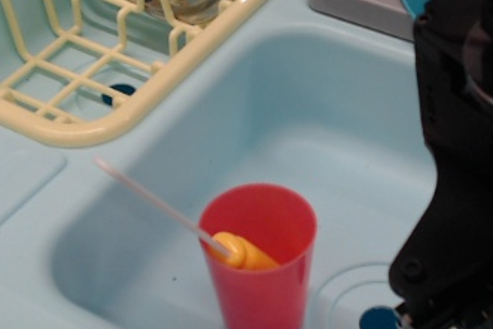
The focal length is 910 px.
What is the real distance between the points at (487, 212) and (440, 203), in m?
0.013
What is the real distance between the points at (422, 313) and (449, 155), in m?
0.044
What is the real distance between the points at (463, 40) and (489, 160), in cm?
3.3
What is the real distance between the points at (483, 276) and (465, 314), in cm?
1.5
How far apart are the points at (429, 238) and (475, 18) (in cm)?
5.6
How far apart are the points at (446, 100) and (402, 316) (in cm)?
5.7
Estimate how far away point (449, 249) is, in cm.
22.6
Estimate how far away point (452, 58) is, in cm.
21.4
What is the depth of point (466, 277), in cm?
23.4
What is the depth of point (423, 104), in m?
0.241
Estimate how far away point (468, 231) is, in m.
0.229
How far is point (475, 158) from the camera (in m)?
0.233
